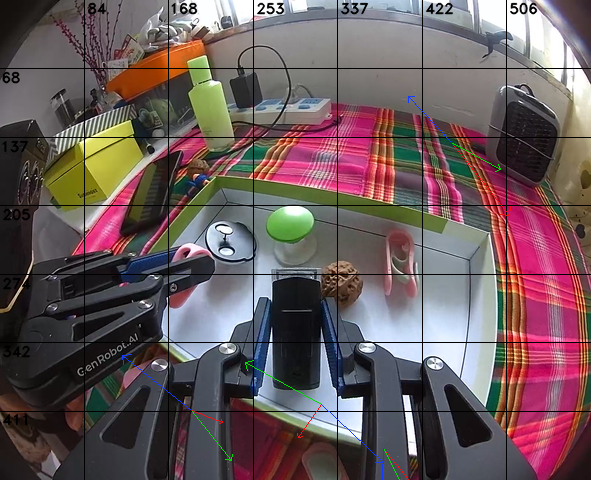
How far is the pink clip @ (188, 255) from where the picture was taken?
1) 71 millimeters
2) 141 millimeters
2)
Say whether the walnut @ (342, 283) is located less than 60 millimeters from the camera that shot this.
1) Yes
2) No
2)
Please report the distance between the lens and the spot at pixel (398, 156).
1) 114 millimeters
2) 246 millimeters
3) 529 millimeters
2)
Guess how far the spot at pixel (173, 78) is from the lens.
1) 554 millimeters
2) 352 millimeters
2)
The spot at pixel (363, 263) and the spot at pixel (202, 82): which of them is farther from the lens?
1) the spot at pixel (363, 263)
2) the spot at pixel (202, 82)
2)
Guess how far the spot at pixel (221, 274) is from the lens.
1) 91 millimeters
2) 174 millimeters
2)
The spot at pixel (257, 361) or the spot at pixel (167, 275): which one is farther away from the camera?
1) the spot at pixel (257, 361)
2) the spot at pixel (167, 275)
2)
